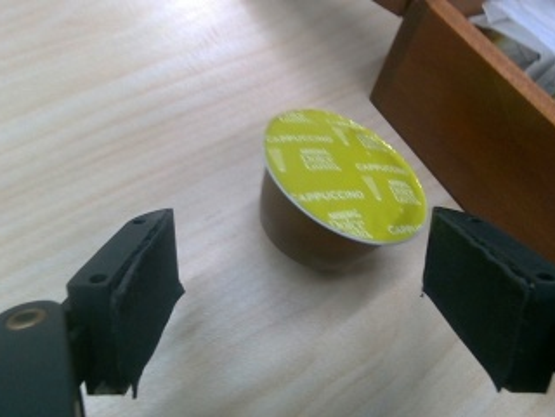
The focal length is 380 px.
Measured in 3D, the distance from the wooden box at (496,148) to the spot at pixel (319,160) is 58 millimetres.
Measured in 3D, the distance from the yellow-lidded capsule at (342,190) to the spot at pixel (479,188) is 59 millimetres.
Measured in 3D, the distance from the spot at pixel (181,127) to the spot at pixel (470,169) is 111 millimetres.
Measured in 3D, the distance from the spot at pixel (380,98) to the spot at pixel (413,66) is 24 millimetres.
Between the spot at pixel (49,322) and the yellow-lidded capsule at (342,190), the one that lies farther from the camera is the yellow-lidded capsule at (342,190).
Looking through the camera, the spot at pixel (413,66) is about 137 millimetres away.
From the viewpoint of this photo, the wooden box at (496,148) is 123 millimetres away.
